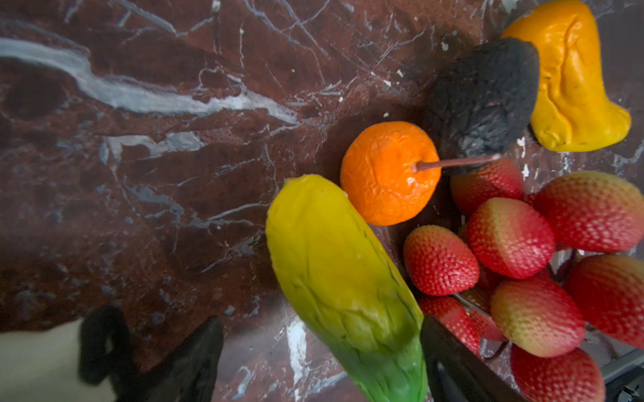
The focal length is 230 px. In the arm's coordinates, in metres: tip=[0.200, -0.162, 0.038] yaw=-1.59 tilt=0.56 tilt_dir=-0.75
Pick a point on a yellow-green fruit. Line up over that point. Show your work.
Yellow-green fruit: at (331, 265)
Spot straight below the gripper: (319, 330)
Offset right in the picture ≈ 0.001 m
Offset up in the picture ≈ 0.029 m
Picture right, in the arm's axes = (cos(yaw), sin(yaw)) = (cos(-1.59), sin(-1.59)) = (-0.019, -1.000)
Picture up, in the arm's axes = (-sin(yaw), cos(yaw)) = (1.000, -0.019)
Move = offset right × picture right + offset up × picture up = 0.001 × (-0.019, -1.000) + 0.029 × (1.000, -0.019) = (0.029, -0.002) m
Goal = tip + move = (0.200, -0.162) + (0.029, -0.002) = (0.229, -0.164) m
Length of the move = √(0.029² + (-0.002)²) = 0.029 m
Lined up before the move (within 0.02 m)? 0.029 ≥ 0.02, so no
